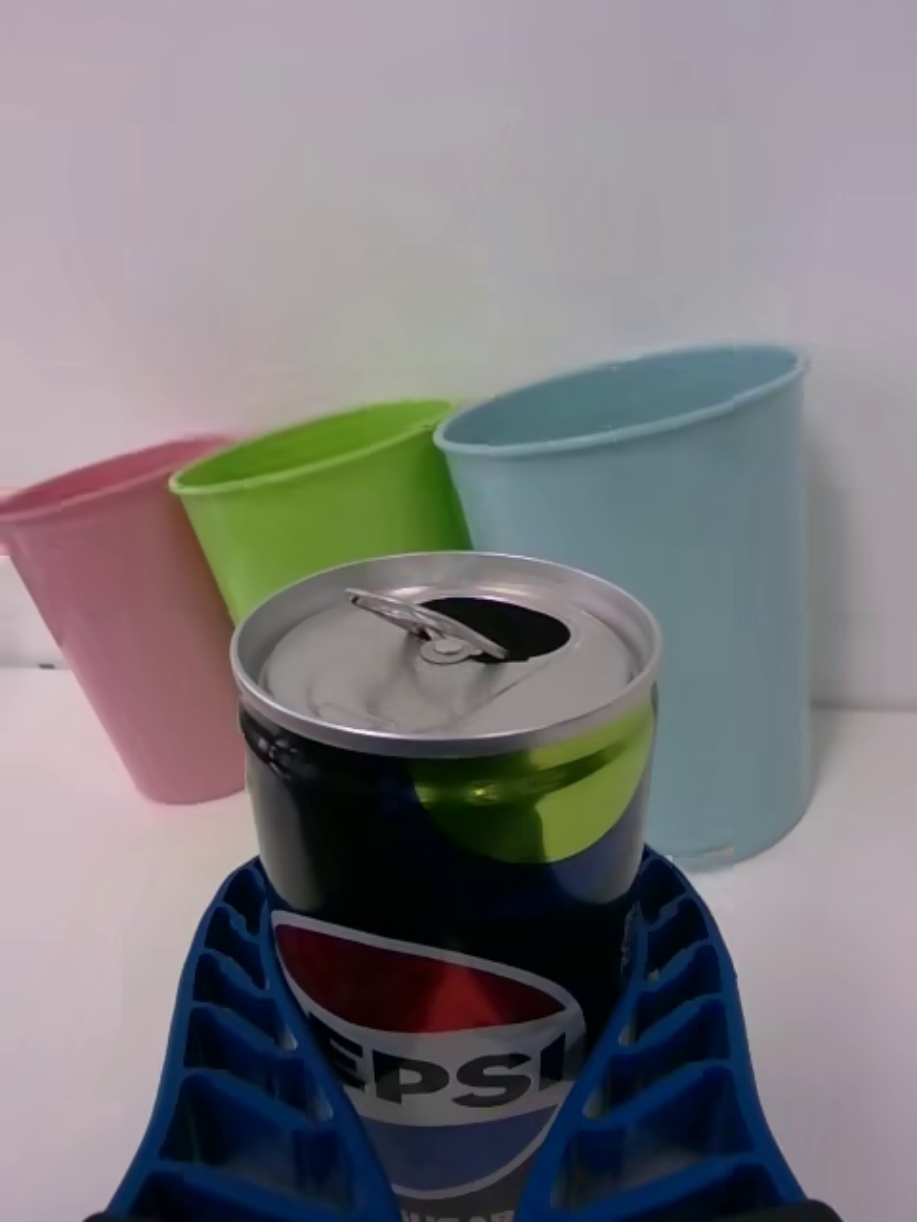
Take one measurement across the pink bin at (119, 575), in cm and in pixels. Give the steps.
Actual size ≈ 22.9 cm
Opposite edges: (109, 458), (129, 769)
Size in the image = sqrt((129 - 109)^2 + (769 - 458)^2) = 312 px
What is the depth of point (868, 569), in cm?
40.4
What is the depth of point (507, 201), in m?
0.392
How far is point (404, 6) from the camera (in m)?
0.367
